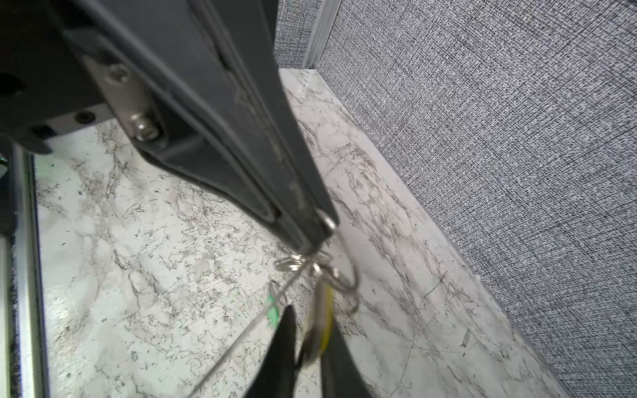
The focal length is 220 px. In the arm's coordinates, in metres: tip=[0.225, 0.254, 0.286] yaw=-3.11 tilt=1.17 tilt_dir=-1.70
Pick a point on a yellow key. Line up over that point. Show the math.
Yellow key: pixel (324, 309)
Going straight down, the gripper lands at: (233, 360)
Gap right in the picture ≈ 0.001 m
Gap up in the picture ≈ 0.001 m
Picture right, in the arm's axes = (cos(yaw), sin(yaw)) = (cos(-3.11), sin(-3.11)) = (-1.000, -0.032)
Picture up, in the arm's axes = (-sin(yaw), cos(yaw)) = (0.032, -1.000)
Move = gap right × picture right + gap up × picture up = 0.001 × (-1.000, -0.032) + 0.001 × (0.032, -1.000) = (-0.001, -0.001) m
Target = tip + move = (0.225, 0.254) + (-0.001, -0.001) = (0.224, 0.253) m
Distance to move = √((-0.001)² + (-0.001)²) = 0.001 m
Already lined up (within 0.02 m)? 0.001 < 0.02, so yes
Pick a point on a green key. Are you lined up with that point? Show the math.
Green key: pixel (272, 309)
Going straight down, the gripper lands at: (233, 360)
Gap right in the picture ≈ 0.045 m
Gap up in the picture ≈ 0.060 m
Picture right, in the arm's axes = (cos(yaw), sin(yaw)) = (cos(-3.11), sin(-3.11)) = (-1.000, -0.032)
Picture up, in the arm's axes = (-sin(yaw), cos(yaw)) = (0.032, -1.000)
Move = gap right × picture right + gap up × picture up = 0.045 × (-1.000, -0.032) + 0.060 × (0.032, -1.000) = (-0.043, -0.061) m
Target = tip + move = (0.225, 0.254) + (-0.043, -0.061) = (0.182, 0.193) m
Distance to move = √((-0.043)² + (-0.061)²) = 0.075 m
Lined up (within 0.02 m)? 0.075 ≥ 0.02, so no
